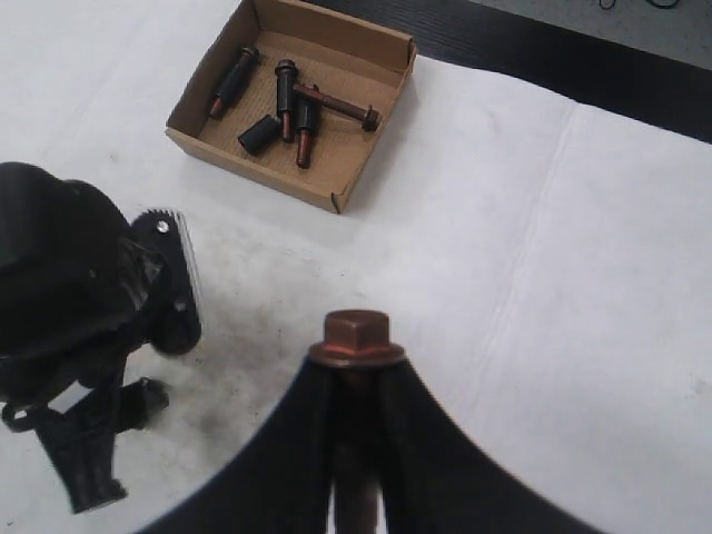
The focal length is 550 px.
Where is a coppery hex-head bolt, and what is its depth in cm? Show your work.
Position in the image: (285, 71)
Edges: (286, 59), (286, 141)
Size in the image = 141 - 59 = 82 px
True size ≈ 7.4 cm
Depth = focal length * true size / size in the image = 550 * 7.4 / 82 = 49.6 cm
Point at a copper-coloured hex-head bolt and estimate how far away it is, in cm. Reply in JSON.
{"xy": [357, 334], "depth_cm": 11.2}
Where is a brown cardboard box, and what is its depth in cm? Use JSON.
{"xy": [357, 60], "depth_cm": 48.8}
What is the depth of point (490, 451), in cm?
37.9
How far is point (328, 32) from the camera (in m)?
0.479
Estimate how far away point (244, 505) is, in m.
0.065
